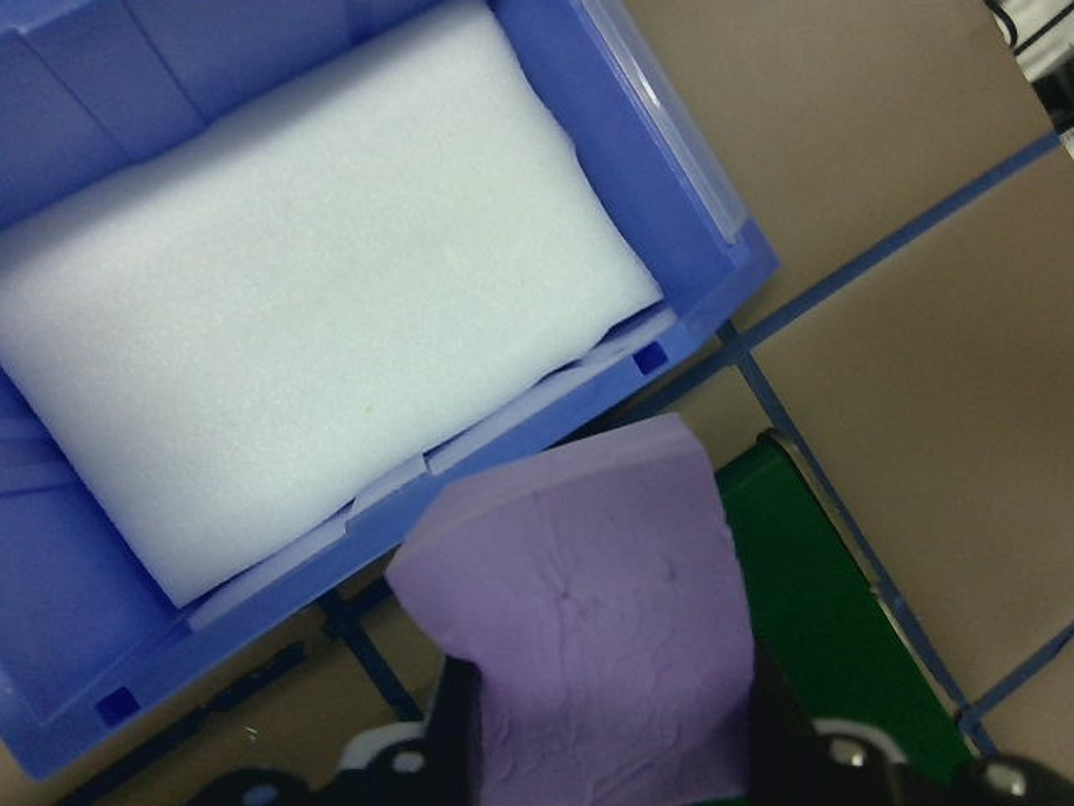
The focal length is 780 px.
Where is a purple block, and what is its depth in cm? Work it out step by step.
Location: (573, 570)
Opposite edges: (480, 671), (744, 592)
Apparent span = √((744 - 480)² + (671 - 592)²) = 276 px
Real span ≈ 4.8 cm
Distance from the camera = focal length × real span / apparent span = 780 × 4.8 / 276 = 13.6 cm
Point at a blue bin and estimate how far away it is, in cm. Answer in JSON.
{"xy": [94, 645], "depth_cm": 26.7}
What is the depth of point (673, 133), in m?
0.337
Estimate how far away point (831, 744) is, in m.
0.113
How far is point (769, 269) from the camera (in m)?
0.350
